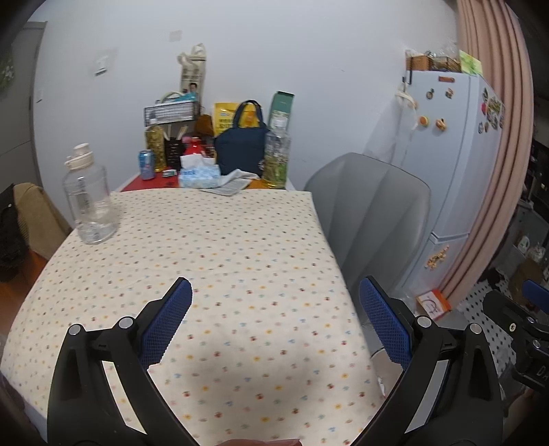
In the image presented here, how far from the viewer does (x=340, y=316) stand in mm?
304

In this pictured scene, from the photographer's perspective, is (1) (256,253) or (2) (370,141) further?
(2) (370,141)

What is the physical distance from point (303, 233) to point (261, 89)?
0.802m

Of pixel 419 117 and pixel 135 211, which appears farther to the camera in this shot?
pixel 419 117

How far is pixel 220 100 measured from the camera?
0.907m

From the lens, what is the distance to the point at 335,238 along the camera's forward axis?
77.5cm

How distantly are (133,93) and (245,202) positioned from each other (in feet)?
3.005

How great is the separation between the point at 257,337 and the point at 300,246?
238 mm

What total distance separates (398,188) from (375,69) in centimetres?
83.7

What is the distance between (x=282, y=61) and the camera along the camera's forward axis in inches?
33.19

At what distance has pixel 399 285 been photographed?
109.8 cm

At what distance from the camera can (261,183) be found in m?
0.759

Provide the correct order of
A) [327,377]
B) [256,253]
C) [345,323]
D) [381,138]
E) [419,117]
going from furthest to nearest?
[381,138] → [419,117] → [256,253] → [345,323] → [327,377]

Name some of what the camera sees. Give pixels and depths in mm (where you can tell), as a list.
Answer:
- clear bottle [89, 201]
- dotted tablecloth [206, 260]: 388 mm

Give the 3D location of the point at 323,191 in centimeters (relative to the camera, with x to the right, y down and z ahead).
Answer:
(18.3, -10.4, 76.3)

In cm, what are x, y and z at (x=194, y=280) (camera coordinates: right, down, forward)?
(-14.1, 10.6, 34.1)

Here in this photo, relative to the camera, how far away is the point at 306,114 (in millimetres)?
1003

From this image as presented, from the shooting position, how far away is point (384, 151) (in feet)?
3.621
